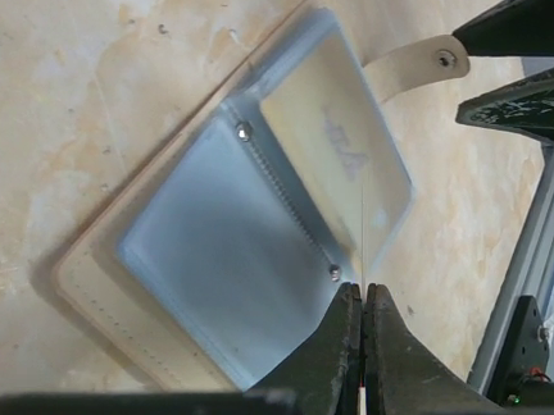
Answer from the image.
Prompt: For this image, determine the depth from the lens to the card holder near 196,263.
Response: 16.4 cm

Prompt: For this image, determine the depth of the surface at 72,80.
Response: 15.4 cm

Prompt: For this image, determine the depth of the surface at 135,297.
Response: 15.6 cm

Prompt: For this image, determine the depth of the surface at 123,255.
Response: 14.7 cm

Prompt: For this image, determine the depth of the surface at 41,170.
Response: 14.6 cm

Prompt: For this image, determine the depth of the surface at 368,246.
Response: 23.1 cm

